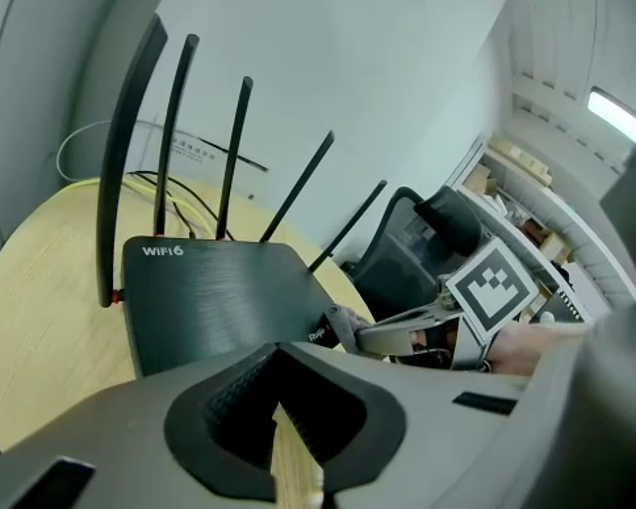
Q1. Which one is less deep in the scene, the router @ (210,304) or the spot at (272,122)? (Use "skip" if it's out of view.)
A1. The router @ (210,304)

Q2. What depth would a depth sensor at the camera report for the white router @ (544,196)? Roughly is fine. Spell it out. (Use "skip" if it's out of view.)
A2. skip

